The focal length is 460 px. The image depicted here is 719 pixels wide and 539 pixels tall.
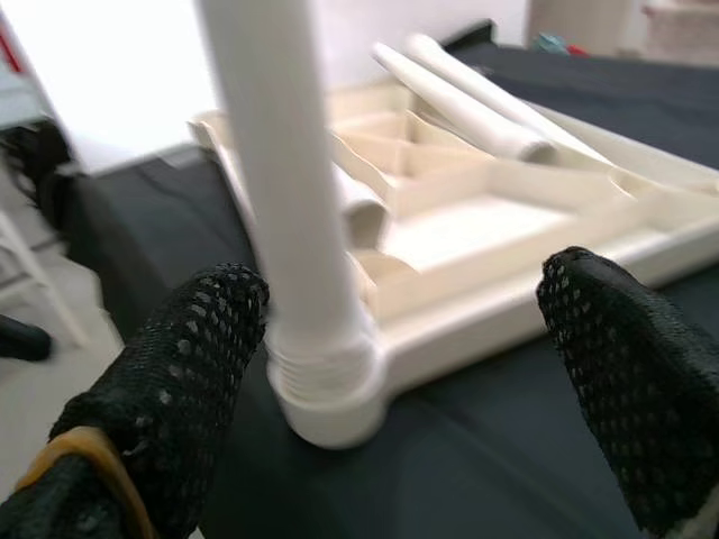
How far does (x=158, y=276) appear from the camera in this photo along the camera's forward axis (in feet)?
1.086

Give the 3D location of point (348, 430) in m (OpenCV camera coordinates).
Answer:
(-0.005, 0.067, 0.183)

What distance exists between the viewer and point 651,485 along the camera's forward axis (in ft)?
0.207

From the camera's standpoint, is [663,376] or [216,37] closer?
[663,376]

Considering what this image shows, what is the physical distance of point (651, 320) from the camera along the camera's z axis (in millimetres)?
67

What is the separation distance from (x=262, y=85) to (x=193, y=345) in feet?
0.286

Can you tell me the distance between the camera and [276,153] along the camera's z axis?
139 mm

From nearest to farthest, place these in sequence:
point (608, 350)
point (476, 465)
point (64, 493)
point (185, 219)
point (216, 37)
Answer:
1. point (64, 493)
2. point (608, 350)
3. point (216, 37)
4. point (476, 465)
5. point (185, 219)

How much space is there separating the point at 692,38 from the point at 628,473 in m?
1.081

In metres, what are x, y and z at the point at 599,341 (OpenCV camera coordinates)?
(0.041, 0.013, 0.076)

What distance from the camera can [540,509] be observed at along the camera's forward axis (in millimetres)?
157

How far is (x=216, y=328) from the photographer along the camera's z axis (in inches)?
3.00

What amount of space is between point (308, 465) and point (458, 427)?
0.212 feet

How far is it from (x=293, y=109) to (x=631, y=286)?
0.101 metres

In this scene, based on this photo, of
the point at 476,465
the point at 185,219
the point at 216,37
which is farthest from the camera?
the point at 185,219

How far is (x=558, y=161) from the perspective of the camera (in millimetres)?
330

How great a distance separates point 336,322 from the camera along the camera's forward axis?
0.572 feet

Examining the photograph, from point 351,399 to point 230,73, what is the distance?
124 millimetres

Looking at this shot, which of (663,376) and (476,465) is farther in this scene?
(476,465)

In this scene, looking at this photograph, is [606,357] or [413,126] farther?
[413,126]

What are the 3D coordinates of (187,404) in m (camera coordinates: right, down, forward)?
(-0.024, 0.019, 0.062)

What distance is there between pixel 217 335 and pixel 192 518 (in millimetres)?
27

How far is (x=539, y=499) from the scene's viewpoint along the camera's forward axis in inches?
6.30
